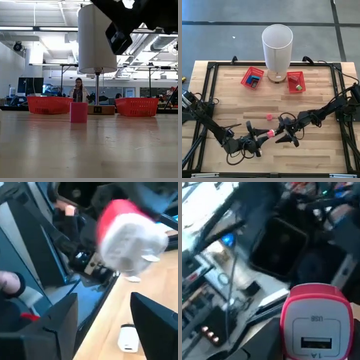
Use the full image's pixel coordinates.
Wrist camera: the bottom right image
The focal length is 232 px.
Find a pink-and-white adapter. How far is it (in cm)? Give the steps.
Pixel: (316, 328)
Opposite edges: (279, 324), (353, 324)
Apparent size = 353 − 279 = 74 px
Physical size ≈ 2.9 cm
Depth = focal length × physical size / apparent size = 232 × 2.9 / 74 = 9.1 cm
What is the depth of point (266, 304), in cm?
82.4
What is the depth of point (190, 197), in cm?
410.0
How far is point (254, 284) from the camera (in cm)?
424.5
